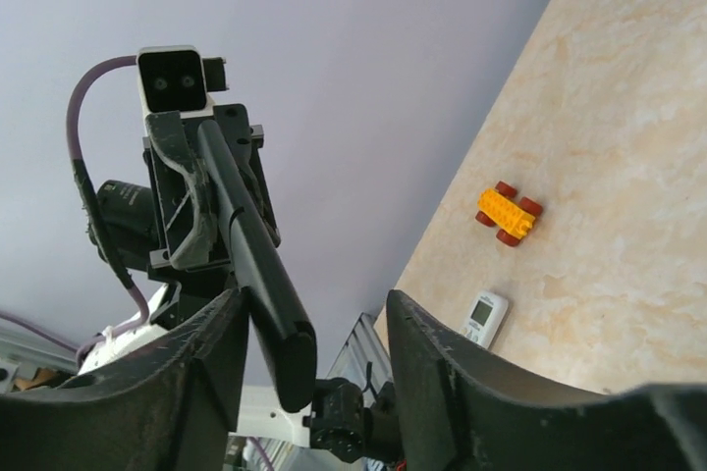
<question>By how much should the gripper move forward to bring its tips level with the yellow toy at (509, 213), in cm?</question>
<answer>roughly 28.5 centimeters</answer>
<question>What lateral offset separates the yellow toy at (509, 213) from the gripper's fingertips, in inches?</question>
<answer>9.1 inches right</answer>
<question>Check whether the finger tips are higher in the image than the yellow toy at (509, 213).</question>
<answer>no</answer>
